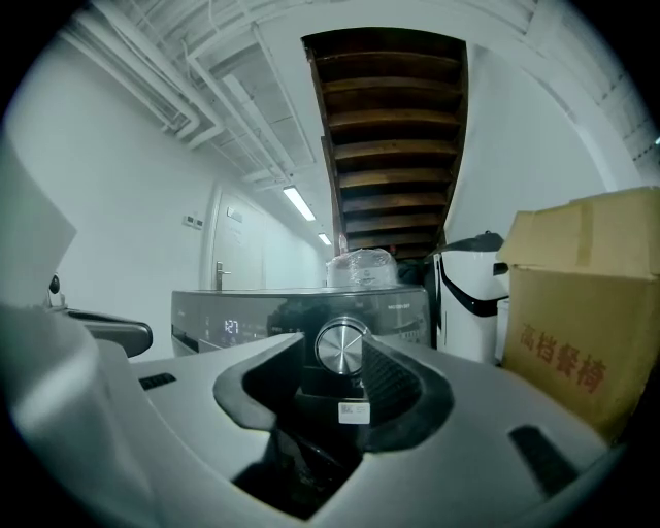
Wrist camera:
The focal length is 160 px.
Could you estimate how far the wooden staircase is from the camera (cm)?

roughly 110.1 centimetres

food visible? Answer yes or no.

no

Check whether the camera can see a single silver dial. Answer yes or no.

yes

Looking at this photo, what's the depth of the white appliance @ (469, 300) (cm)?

roughly 74.0 centimetres

